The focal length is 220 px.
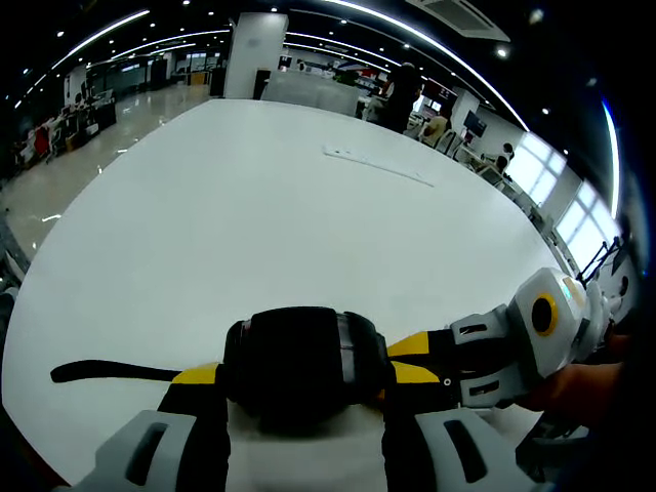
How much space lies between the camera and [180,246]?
188 mm

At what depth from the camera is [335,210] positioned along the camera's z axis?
11.22 inches

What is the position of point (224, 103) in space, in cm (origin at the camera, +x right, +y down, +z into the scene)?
(-34.5, -60.9, 62.1)

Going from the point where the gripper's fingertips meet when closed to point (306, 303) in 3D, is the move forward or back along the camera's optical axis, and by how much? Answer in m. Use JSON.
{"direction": "forward", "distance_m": 0.070}

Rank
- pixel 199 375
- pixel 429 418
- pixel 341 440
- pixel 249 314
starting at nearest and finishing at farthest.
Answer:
1. pixel 429 418
2. pixel 199 375
3. pixel 341 440
4. pixel 249 314

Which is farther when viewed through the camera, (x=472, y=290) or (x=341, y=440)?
(x=472, y=290)

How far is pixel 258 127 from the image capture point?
0.45 meters

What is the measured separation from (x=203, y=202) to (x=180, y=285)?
0.12 meters

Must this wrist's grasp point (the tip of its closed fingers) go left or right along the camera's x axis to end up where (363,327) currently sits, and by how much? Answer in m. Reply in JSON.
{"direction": "right", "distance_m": 0.020}

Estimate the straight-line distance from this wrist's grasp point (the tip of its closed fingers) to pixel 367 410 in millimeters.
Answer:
70

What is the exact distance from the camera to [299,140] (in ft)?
1.43

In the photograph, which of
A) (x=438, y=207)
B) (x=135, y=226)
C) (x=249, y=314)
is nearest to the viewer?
(x=249, y=314)

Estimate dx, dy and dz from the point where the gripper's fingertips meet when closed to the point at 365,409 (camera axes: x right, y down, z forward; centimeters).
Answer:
(3.5, 5.5, 2.0)

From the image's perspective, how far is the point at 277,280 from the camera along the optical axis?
0.19 m

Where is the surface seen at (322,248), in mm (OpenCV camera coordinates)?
(8, -13, 233)

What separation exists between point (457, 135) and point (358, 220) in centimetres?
365.2

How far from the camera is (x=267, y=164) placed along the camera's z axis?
328 millimetres

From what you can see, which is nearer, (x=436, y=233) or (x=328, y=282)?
(x=328, y=282)

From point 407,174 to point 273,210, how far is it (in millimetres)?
389

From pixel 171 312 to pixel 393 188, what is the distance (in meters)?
0.41

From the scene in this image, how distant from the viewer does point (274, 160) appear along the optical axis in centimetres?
34.4

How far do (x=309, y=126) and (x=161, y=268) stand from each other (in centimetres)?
55.7

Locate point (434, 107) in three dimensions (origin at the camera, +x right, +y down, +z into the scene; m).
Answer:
(2.138, -2.757, 2.714)

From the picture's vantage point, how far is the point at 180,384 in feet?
0.24

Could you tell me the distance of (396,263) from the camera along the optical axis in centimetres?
24.7

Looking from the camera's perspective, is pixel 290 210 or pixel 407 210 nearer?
pixel 290 210
